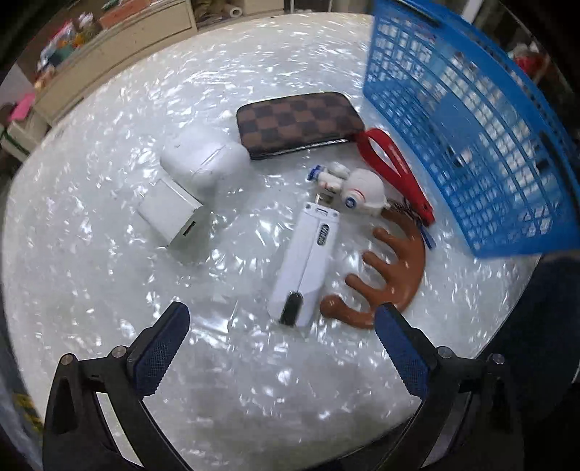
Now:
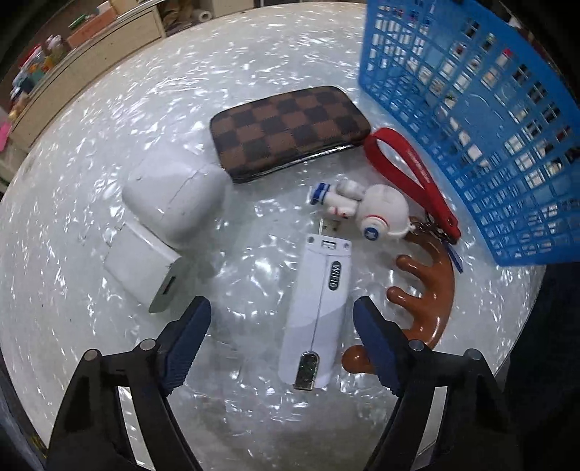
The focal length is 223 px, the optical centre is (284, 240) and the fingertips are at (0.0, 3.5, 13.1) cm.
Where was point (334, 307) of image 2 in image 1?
[319, 259]
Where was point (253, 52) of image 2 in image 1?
[277, 57]
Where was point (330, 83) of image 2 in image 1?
[338, 90]
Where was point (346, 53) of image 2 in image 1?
[358, 64]
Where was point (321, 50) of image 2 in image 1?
[336, 60]
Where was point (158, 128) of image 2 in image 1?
[191, 111]
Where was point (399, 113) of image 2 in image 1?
[393, 119]
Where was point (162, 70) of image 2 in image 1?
[197, 64]
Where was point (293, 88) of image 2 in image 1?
[306, 91]
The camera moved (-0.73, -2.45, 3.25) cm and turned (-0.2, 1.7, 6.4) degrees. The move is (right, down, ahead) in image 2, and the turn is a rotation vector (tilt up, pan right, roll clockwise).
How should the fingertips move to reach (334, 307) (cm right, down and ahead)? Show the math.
In image 1: (319, 259)
Lens distortion: small
With the camera's turn undone = (319, 259) rotated by (0.2, -1.7, -6.4) degrees = (314, 255)
Shift in y = 255 - 307 = -52 px
Pixels from centre = 255 - 240 = 15 px
Depth = (focal length * move down - pixels from centre * move ahead) / shift = (223 * (-2.45) - 15 * 3.25) / (-52) = (-546.35 - 48.75) / (-52) = -595.1 / (-52) = 11.4 cm
Right of the camera: about 2.7 cm
Down from the camera: about 3.6 cm
Offset = (right, down, depth) - fingertips = (2.7, 3.6, 11.4) - (0.0, 3.5, 13.1) = (2.7, 0.1, -1.7) cm
Is that point where the fingertips would close? maybe
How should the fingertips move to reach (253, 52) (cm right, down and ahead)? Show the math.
In image 1: (277, 57)
Lens distortion: too large to triangulate
Depth by eye: about 17.0 cm
Right of the camera: about -3.3 cm
Down from the camera: about -19.8 cm
Offset = (right, down, depth) - fingertips = (-3.3, -19.8, 17.0) - (0.0, 3.5, 13.1) = (-3.3, -23.3, 3.9) cm
Is that point where the fingertips would close? no
